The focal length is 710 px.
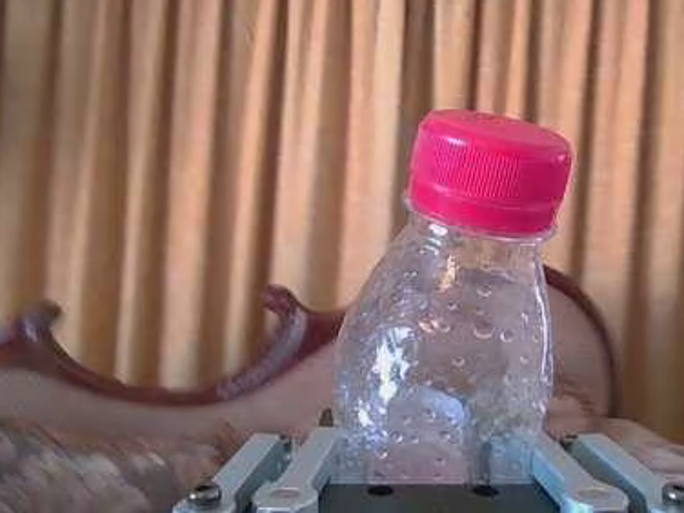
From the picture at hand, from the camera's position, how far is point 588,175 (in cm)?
220.9

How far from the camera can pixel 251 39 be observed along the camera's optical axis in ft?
7.324

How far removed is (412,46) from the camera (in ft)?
7.213

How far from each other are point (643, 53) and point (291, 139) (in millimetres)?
1138

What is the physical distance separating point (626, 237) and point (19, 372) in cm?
174.4

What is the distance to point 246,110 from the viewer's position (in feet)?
7.313

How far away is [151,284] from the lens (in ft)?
7.452

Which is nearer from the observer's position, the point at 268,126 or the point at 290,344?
the point at 290,344

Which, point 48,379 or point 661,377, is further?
point 661,377

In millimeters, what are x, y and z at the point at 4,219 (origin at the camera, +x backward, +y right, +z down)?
(-2292, -1059, -118)

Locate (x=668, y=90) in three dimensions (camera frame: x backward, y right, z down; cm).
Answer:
(-218.4, 103.2, -52.7)

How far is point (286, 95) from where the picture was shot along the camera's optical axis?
2.231 meters

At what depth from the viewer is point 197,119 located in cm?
223.6

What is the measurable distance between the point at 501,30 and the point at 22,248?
1.661 m

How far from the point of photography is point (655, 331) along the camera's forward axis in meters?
2.187

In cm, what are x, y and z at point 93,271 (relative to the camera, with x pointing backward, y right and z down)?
(-225.8, -77.0, 4.7)

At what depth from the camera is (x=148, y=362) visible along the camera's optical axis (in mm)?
2285

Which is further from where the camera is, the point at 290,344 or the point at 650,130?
the point at 650,130

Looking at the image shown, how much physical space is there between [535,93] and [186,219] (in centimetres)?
116.6

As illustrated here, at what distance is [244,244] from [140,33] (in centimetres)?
73.6

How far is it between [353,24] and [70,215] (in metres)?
1.067
